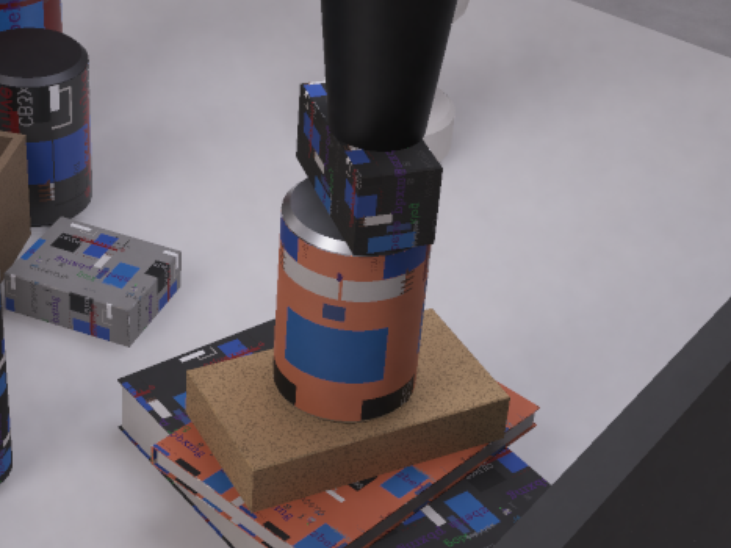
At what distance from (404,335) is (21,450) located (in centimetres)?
24.3

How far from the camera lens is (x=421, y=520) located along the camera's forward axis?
0.87 meters

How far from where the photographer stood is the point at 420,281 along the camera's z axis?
0.83 meters

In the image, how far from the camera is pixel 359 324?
2.696 ft

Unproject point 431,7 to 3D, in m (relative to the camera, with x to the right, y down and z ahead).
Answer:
(0.028, -0.114, 0.738)

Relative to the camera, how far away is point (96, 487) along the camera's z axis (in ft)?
3.03

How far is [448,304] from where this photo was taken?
3.558 feet

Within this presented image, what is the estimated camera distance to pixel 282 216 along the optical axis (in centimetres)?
82.1

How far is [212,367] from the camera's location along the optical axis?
891 millimetres

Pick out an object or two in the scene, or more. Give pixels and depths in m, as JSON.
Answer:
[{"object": "cup", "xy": [385, 28], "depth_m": 0.740}, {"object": "box", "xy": [331, 453], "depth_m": 0.849}]

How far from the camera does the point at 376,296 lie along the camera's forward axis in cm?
81.4

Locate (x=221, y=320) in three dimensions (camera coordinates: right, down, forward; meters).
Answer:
(-0.088, 0.028, 1.054)
